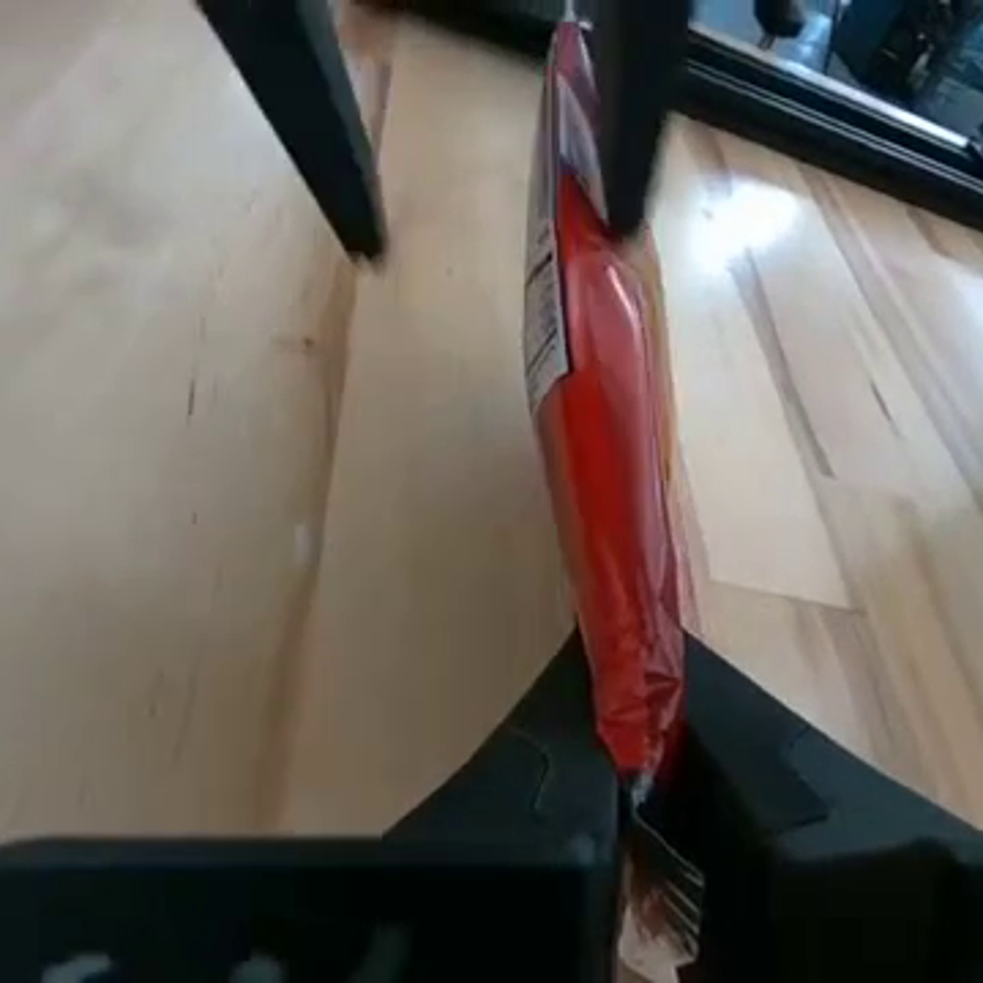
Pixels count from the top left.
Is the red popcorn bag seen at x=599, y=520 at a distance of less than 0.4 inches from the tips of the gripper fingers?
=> no
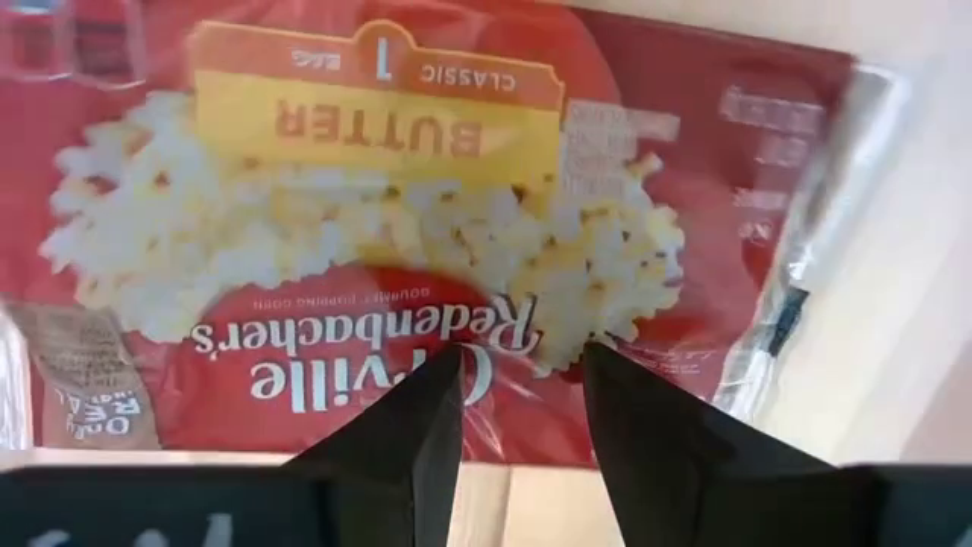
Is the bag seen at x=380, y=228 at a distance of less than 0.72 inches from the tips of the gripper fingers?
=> no
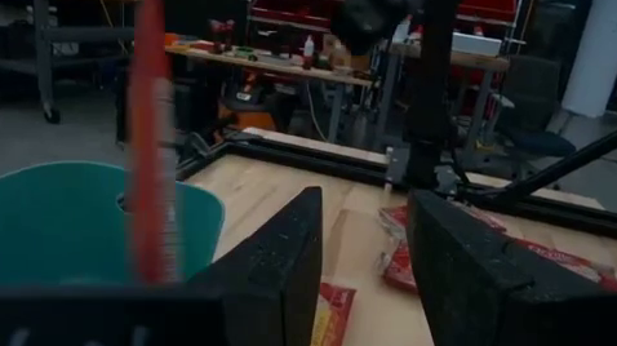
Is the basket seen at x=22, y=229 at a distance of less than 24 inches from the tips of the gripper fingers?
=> yes
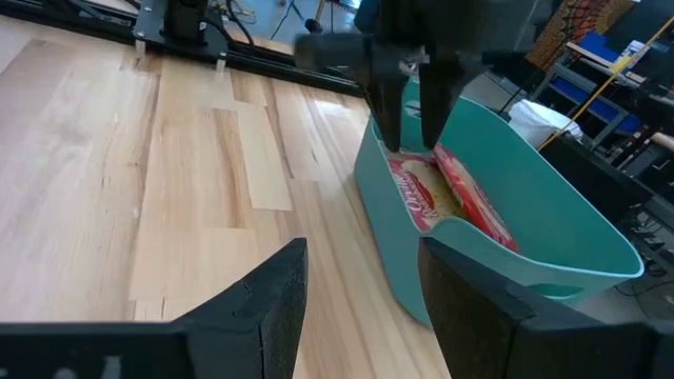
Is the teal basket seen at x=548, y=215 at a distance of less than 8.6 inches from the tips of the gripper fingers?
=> no
